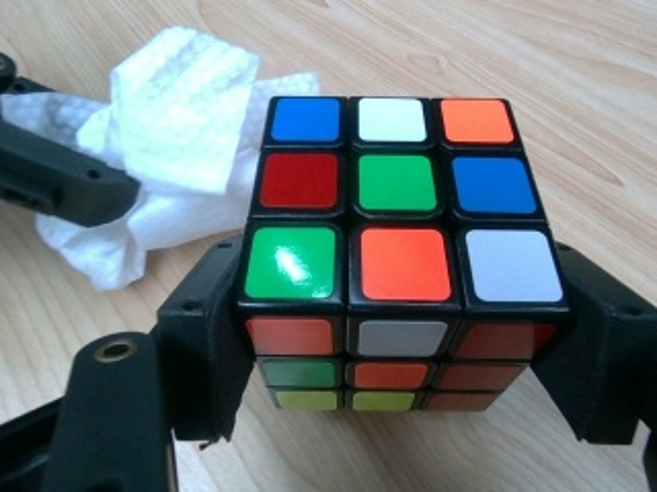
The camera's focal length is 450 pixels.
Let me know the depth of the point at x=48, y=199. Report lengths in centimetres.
Looks like 12.1 centimetres.
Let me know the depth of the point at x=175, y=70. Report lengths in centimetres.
Looks like 11.9 centimetres.
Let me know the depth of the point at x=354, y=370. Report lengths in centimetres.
Looks like 8.4 centimetres.
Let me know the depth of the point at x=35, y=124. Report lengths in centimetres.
Looks like 12.0 centimetres.
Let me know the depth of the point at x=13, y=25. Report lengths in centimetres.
Looks like 26.2 centimetres.
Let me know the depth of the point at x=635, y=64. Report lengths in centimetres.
Looks like 20.4 centimetres.
